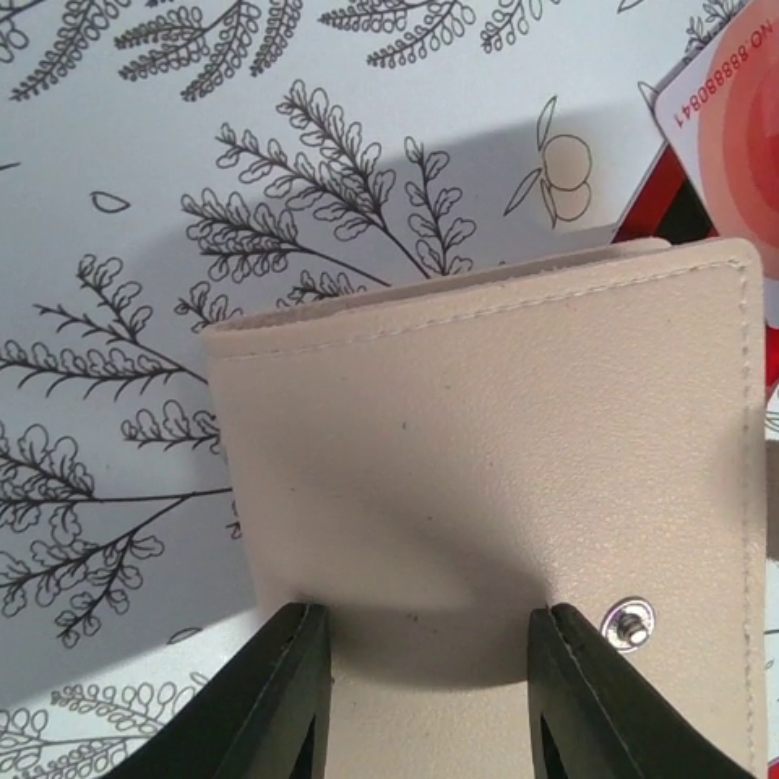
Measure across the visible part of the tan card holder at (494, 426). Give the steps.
Actual span ≈ 7.3 cm
Opposite edges: (239, 513), (765, 506)
Span in pixels = √((765 − 239)² + (513 − 506)²) = 526 px
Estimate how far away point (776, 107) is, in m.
0.127
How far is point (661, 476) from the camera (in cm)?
9.4
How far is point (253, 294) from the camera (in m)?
0.095
